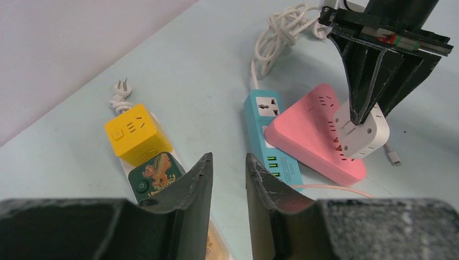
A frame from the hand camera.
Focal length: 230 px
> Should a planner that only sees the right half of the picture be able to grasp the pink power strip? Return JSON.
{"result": "yes"}
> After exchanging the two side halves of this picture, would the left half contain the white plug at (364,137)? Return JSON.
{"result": "yes"}
